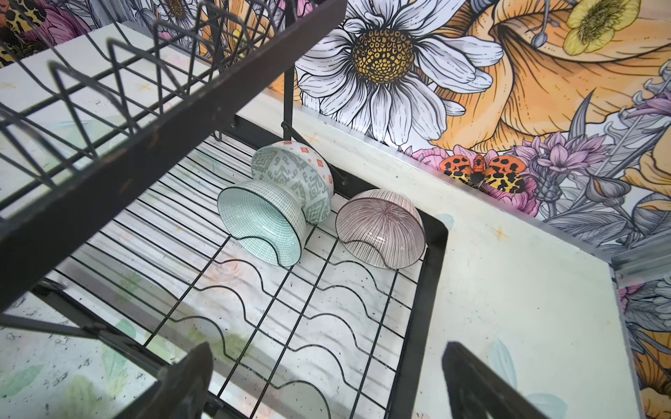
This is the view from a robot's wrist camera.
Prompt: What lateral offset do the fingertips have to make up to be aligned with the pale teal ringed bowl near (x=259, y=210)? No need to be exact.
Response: 9 centimeters to the left

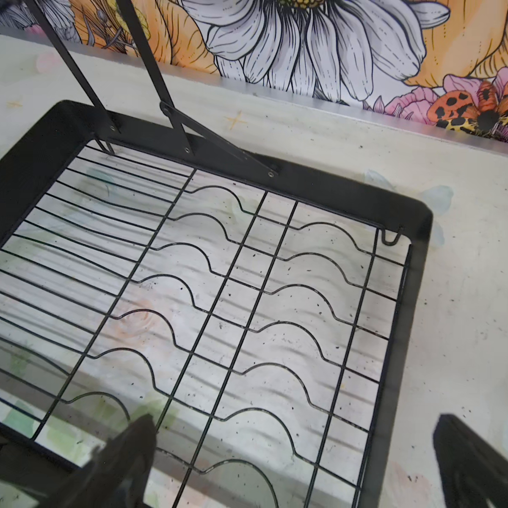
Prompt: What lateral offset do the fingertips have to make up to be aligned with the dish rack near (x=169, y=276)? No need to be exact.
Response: 12 centimeters to the left

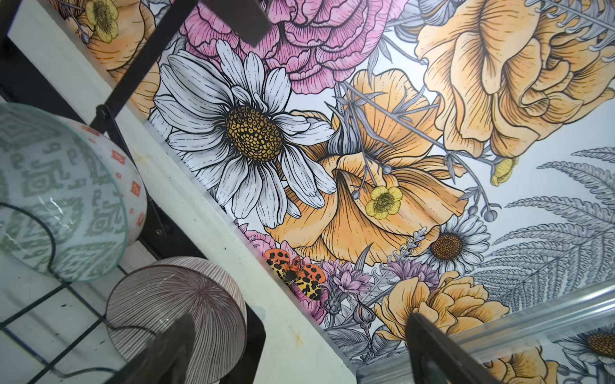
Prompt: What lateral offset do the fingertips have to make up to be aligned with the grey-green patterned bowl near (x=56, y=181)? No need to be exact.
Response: 21 centimeters to the left

